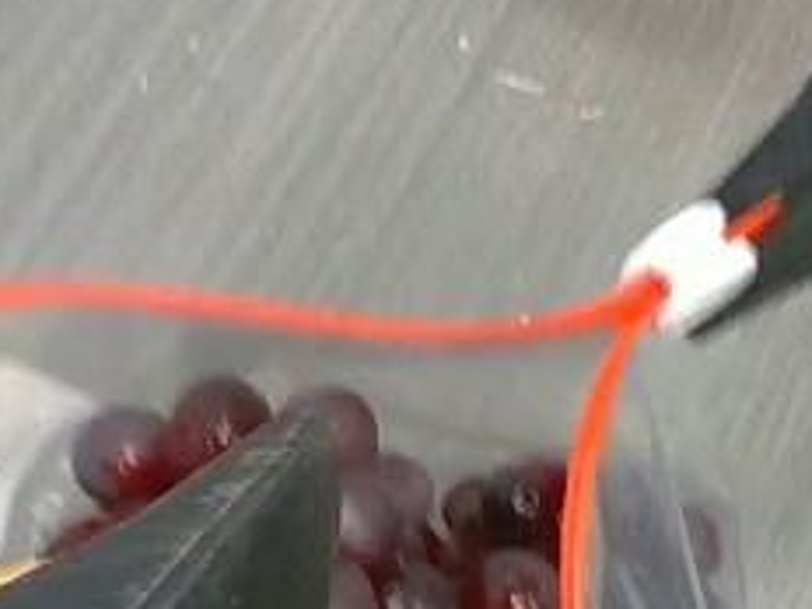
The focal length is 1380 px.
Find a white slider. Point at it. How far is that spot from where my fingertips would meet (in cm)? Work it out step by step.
Where the fingertips would meet: pixel (575, 446), depth ≈ 14.9 cm
White slider: pixel (708, 267), depth ≈ 17.2 cm
Forward = object depth - fingertip depth = 17.2 - 14.9 = 2.3 cm
Right of the fingertips ≈ 1.6 cm
Down from the fingertips ≈ -2.0 cm
Distance = √(forward² + right² + down²) = √(2.3² + 1.6² + (-2.0)²) = 3.4 cm
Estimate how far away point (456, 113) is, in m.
0.462
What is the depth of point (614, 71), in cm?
47.2
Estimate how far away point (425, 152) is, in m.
0.455
